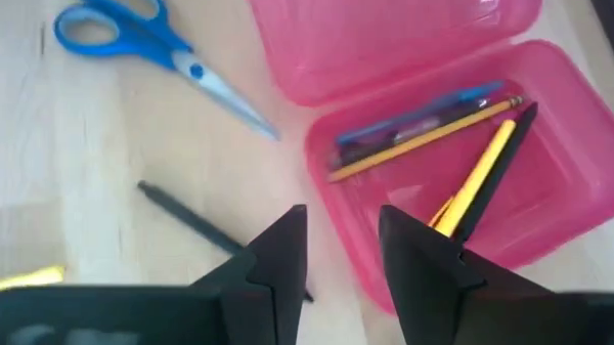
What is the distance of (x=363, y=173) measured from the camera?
24.4cm

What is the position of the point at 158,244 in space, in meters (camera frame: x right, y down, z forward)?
(-0.097, 0.047, 0.214)

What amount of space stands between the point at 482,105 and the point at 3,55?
36.0cm

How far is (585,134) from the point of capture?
0.254 metres

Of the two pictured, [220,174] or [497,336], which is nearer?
[497,336]

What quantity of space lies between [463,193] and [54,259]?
0.907 feet

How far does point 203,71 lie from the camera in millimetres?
243

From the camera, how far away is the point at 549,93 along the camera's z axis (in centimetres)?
26.5

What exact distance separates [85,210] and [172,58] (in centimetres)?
12.1

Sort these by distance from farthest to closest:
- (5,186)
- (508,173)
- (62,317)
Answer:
(508,173) > (5,186) > (62,317)

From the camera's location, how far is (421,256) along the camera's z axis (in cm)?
7.3

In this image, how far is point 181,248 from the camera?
0.706 ft

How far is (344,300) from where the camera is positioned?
0.220m

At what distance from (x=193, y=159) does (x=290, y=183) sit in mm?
70

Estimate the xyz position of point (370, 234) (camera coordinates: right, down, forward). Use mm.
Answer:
(45, 44, 233)

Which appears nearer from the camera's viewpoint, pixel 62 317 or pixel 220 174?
pixel 62 317

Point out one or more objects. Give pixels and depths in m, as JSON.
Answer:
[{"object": "tray", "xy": [543, 181], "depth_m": 0.258}, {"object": "blue-handled scissors", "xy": [135, 38], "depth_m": 0.236}, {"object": "black pen", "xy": [196, 226], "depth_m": 0.218}]

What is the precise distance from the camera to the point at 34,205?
0.694 ft
